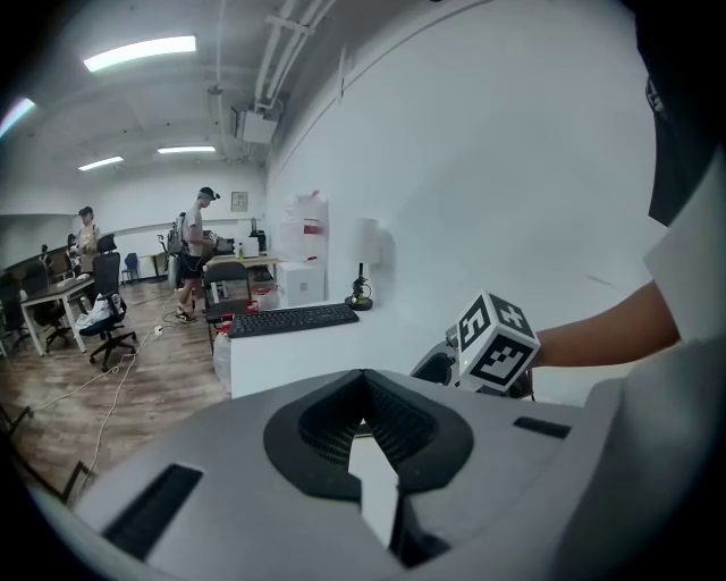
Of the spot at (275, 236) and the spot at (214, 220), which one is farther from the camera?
spot at (214, 220)
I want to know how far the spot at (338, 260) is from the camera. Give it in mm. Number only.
1063
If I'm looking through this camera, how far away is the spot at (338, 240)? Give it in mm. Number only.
1040
